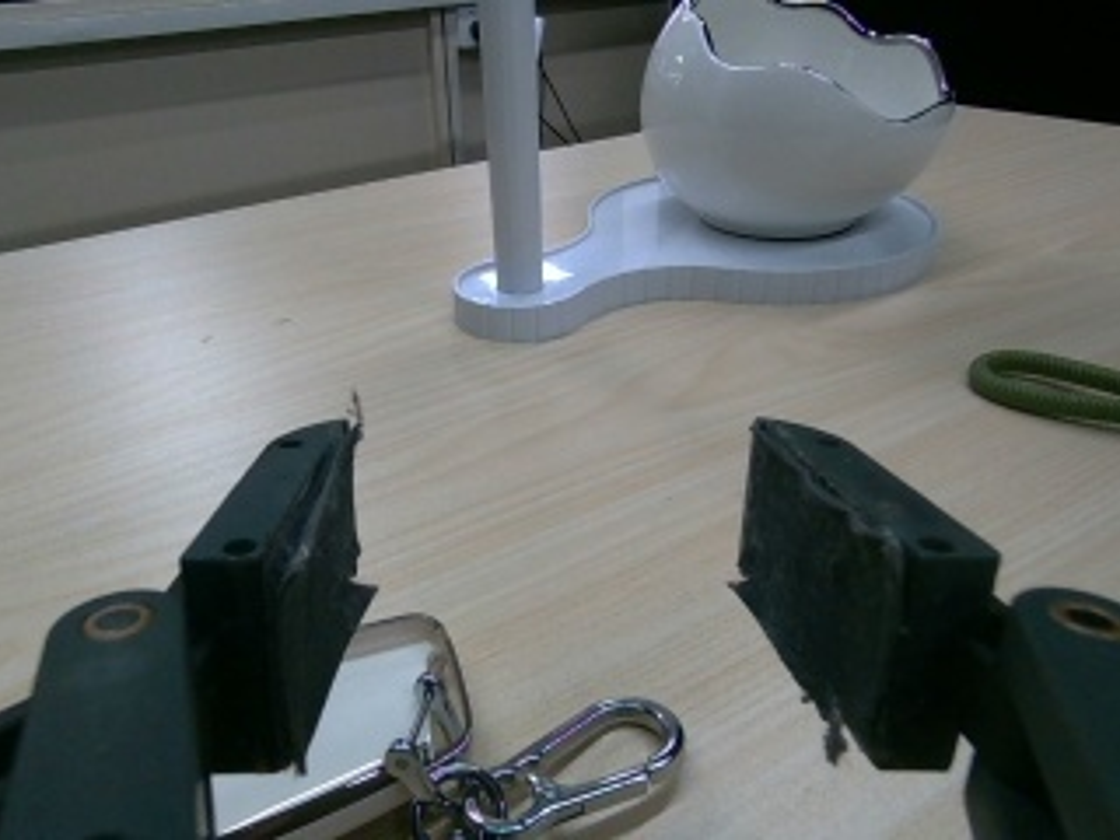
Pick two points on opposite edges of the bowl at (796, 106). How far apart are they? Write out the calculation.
Real size ≈ 12.6 cm
Opposite edges: (642, 119), (950, 119)
Size in the image = 950 − 642 = 308 px
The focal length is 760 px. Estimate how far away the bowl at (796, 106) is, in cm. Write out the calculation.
Depth = focal length × real size ÷ size in the image = 760 × 12.6 ÷ 308 = 31.1 cm
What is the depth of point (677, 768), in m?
0.144
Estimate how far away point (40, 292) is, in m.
0.382
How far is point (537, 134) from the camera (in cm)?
28.9
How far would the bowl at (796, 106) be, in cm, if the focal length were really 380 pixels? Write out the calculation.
Depth = focal length × real size ÷ size in the image = 380 × 12.6 ÷ 308 = 15.5 cm
